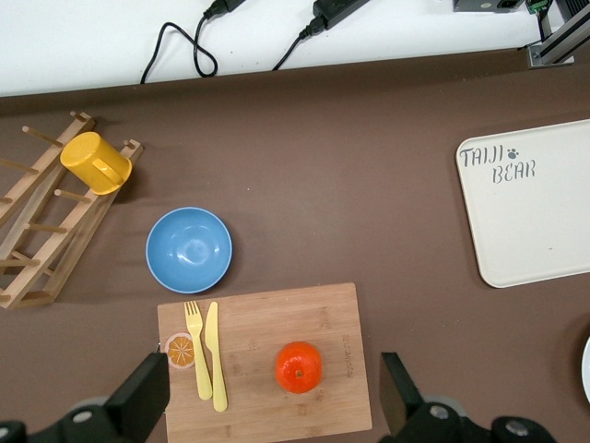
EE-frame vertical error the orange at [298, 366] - Down 0.178 m
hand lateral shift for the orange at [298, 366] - Right 0.010 m
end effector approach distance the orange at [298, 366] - 0.349 m
